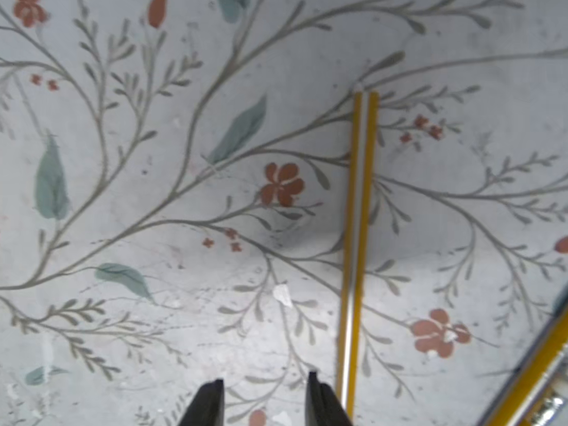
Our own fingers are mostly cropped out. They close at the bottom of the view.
The pencil located at (528, 404) is located 9.1cm from the end effector's fingertips.
